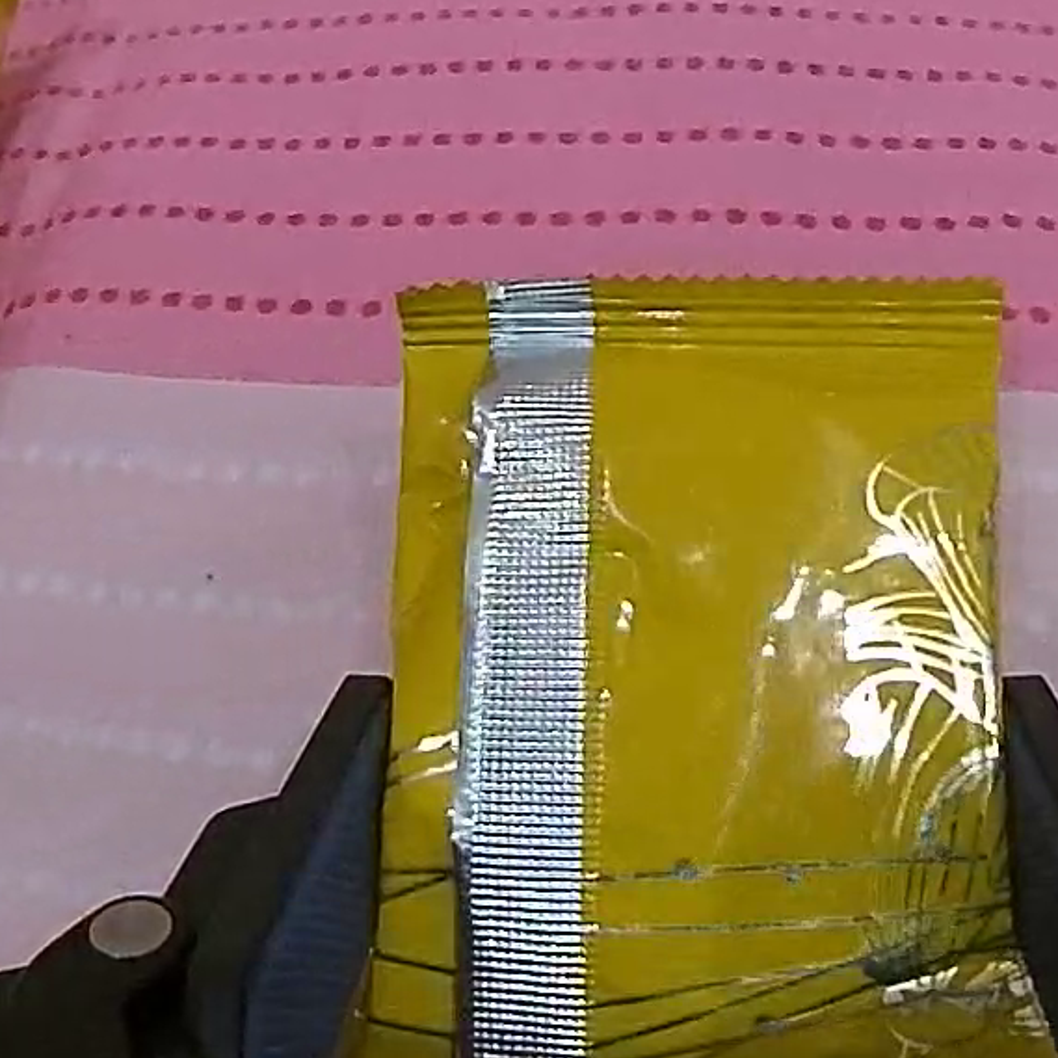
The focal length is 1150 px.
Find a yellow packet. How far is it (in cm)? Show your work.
Pixel: (700, 729)
Edges: (395, 745), (999, 745)
Apparent size = 999 - 395 = 604 px
Physical size ≈ 5.7 cm
Distance from the camera = focal length × physical size / apparent size = 1150 × 5.7 / 604 = 10.9 cm
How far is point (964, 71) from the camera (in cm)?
19.9
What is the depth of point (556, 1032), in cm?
9.2
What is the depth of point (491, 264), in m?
0.17
